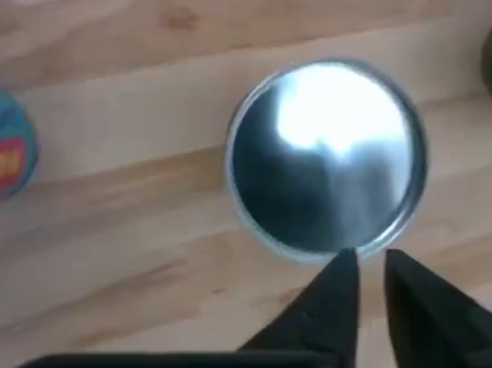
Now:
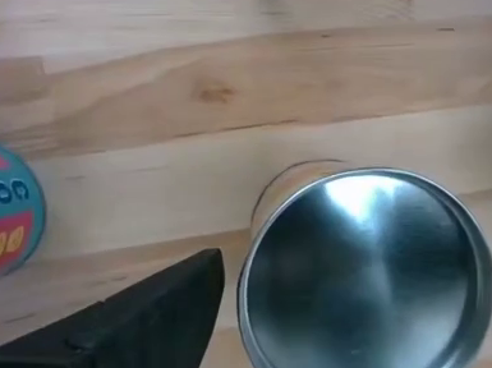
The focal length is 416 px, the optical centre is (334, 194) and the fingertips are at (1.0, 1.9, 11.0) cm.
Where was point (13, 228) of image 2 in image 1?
[12, 149]
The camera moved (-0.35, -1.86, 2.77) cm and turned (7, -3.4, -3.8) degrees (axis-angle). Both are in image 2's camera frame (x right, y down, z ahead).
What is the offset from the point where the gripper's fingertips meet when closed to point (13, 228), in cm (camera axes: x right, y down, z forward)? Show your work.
In image 1: (12, 149)
Lens distortion: small
With the camera's turn undone = (12, 149) rotated by (-7, 3.4, 3.8) degrees = (54, 181)
Disparity in y = 181 - 228 = -47 px
Pixels from centre = 181 - 194 = -13 px
Depth = (focal length * move down - pixels from centre * move ahead) / disparity = (416 * (-1.86) - (-13) * 2.77) / (-47) = (-773.76 - (-36.01)) / (-47) = -737.75 / (-47) = 15.7 cm
Right of the camera ≈ -12.3 cm
Down from the camera ≈ 1.3 cm
From the fingertips = (right, down, depth) - fingertips = (-12.3, 1.3, 15.7) - (1.0, 1.9, 11.0) = (-13.3, -0.6, 4.7) cm
Is that point where the fingertips would close? no
